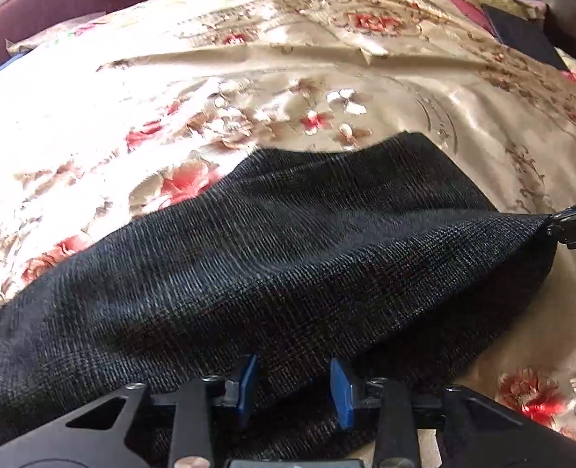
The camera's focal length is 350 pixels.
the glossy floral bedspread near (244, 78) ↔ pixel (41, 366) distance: 39 cm
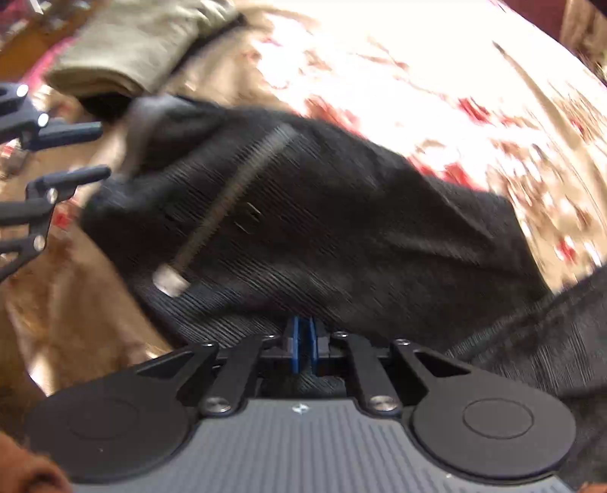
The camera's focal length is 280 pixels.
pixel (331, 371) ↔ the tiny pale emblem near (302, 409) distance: 4 cm
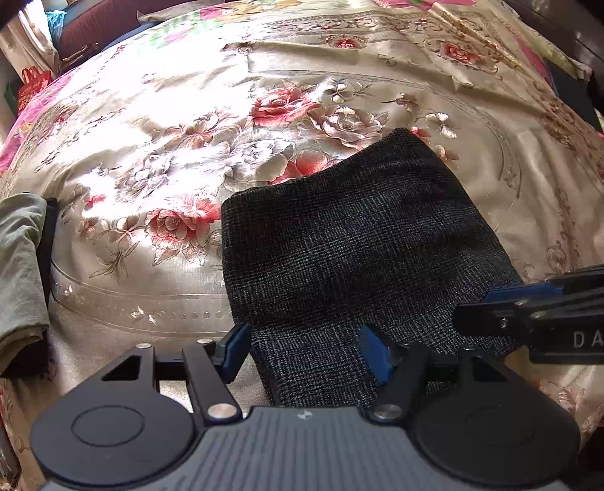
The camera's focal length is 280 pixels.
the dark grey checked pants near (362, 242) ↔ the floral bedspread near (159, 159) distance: 28 cm
